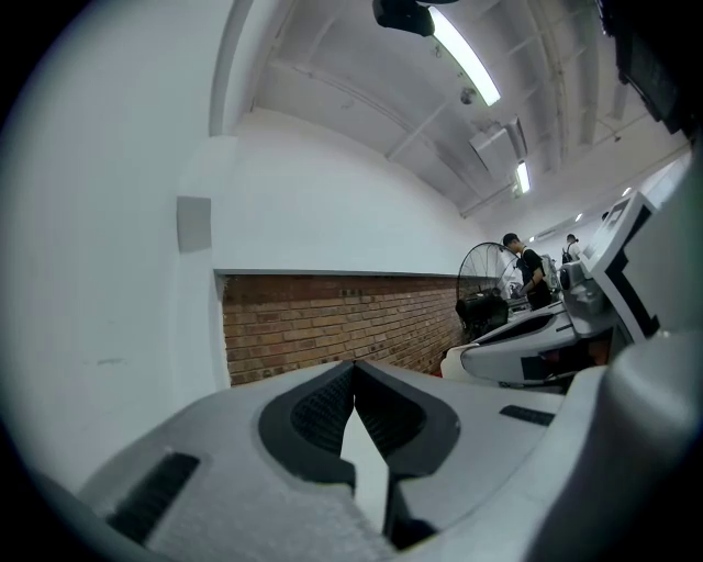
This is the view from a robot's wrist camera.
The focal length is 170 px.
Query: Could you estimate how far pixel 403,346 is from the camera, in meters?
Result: around 1.275 meters
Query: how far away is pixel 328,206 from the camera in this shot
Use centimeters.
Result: around 109.7 centimeters
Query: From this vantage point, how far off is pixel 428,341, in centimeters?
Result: around 145.9 centimeters
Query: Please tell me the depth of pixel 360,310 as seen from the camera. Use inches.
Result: around 45.9 inches
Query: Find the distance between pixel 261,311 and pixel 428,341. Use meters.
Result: around 1.443 meters
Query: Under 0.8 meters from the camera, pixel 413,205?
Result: no
